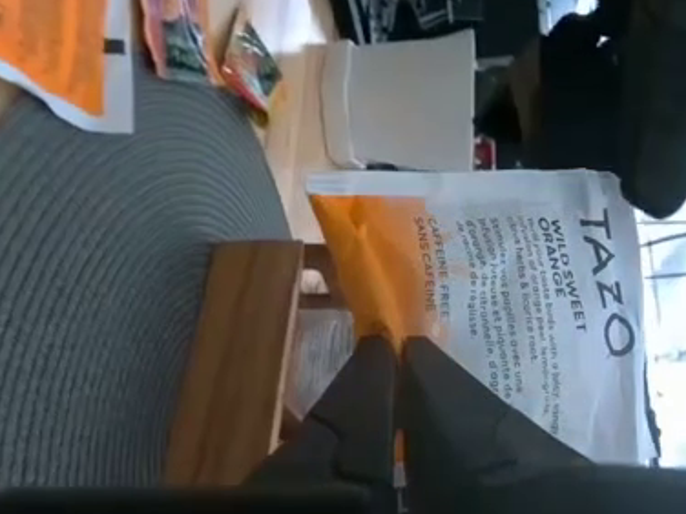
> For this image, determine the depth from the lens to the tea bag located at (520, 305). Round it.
It's roughly 12 centimeters from the lens.
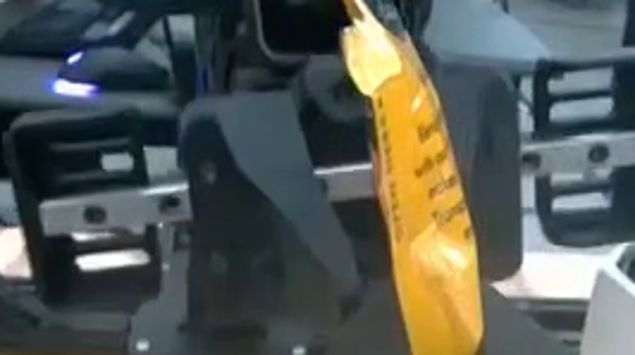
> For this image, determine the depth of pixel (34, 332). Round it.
It's roughly 54 centimeters from the lens.
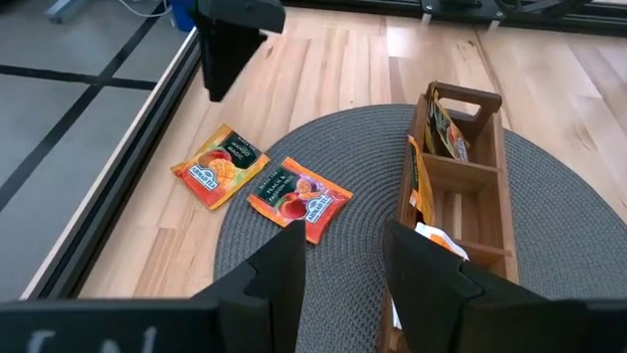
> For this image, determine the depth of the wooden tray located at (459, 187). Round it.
It's roughly 30 centimeters from the lens.
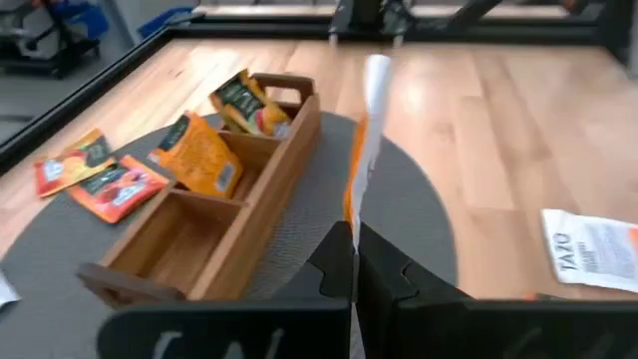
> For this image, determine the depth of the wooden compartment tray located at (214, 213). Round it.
It's roughly 24 centimeters from the lens.
